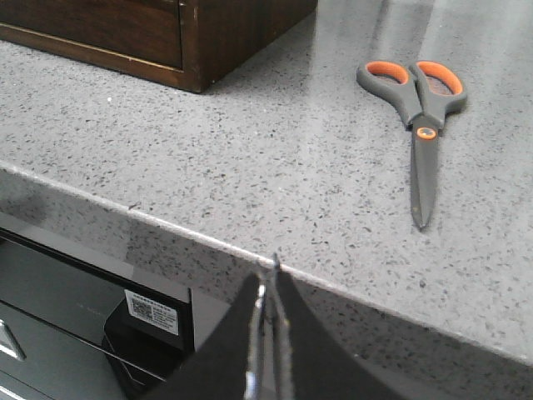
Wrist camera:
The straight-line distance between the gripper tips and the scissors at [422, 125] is 20 centimeters.
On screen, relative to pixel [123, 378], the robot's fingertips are higher.
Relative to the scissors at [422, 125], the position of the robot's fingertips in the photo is lower.
